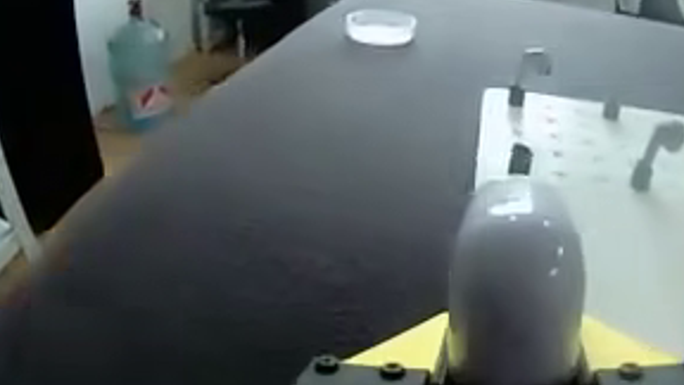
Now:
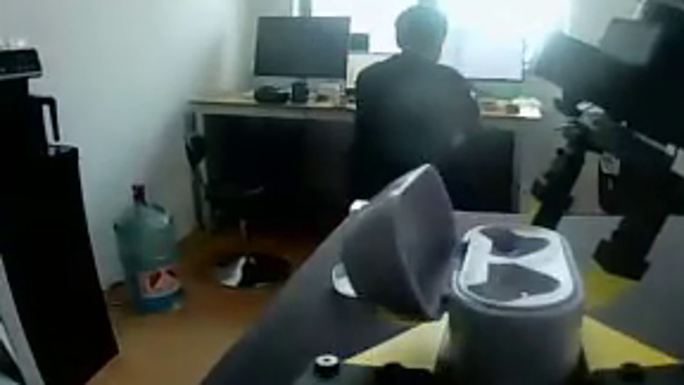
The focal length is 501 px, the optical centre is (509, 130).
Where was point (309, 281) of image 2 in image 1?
[318, 30]
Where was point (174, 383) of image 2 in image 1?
hidden
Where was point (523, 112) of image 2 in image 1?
out of view
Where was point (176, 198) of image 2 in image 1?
[174, 16]
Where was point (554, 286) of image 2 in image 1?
moved
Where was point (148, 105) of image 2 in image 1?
out of view
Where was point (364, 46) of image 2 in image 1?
out of view
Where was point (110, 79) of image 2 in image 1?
out of view
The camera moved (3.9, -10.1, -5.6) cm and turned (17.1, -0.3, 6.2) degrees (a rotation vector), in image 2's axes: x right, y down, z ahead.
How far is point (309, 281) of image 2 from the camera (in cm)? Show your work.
Match in image 1: (318, 30)
Lens distortion: too large to triangulate
Depth ≈ 47.8 cm
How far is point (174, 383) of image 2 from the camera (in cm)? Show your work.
Match in image 1: hidden, so can't triangulate
Depth ≈ 113.1 cm
